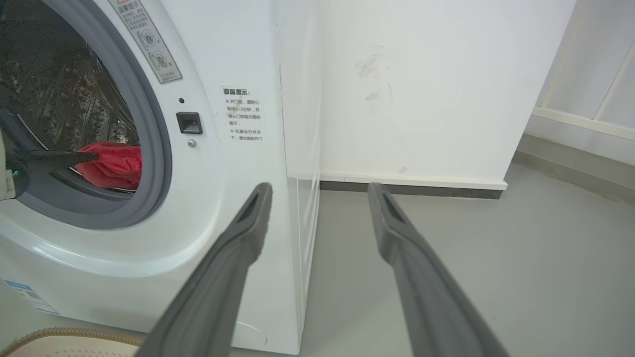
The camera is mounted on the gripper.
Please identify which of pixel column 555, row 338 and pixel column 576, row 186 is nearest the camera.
Pixel column 555, row 338
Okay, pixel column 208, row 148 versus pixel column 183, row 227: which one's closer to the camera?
Pixel column 208, row 148
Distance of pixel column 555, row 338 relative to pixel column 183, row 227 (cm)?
~77.0 centimetres
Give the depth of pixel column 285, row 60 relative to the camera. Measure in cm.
~21.5 centimetres
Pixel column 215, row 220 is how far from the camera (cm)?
~28.9 centimetres
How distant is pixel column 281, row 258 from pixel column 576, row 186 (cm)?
~133.2 centimetres
